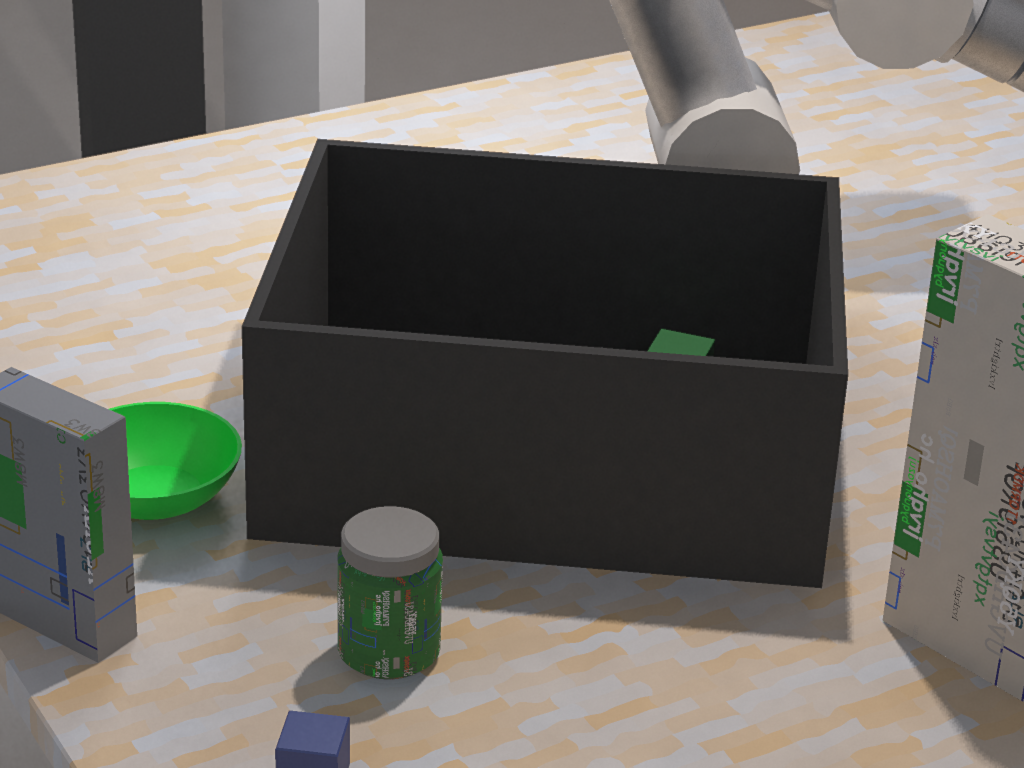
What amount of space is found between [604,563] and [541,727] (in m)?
0.180

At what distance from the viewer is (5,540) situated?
1547mm

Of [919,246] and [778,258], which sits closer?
[778,258]

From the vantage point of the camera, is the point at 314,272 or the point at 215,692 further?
the point at 314,272

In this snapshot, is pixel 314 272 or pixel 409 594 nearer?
pixel 409 594

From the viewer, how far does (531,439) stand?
160.6cm

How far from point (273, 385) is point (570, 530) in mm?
226

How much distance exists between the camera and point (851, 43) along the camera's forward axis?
1.868 metres

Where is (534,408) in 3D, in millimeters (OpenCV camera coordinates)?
(15, 16, 1593)

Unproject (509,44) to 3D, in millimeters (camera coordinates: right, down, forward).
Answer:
(-4, -604, 4260)

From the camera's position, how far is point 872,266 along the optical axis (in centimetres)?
206.0

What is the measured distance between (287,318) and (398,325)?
0.209 meters

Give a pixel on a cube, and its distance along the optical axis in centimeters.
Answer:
[313,741], 142.3 centimeters

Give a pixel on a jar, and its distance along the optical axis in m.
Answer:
(389, 593), 1.497 m

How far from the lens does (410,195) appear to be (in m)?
1.848

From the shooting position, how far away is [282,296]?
5.514ft

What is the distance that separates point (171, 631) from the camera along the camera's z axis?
1575mm

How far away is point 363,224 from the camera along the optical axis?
186.4 cm

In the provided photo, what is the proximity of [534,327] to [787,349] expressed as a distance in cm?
20.0
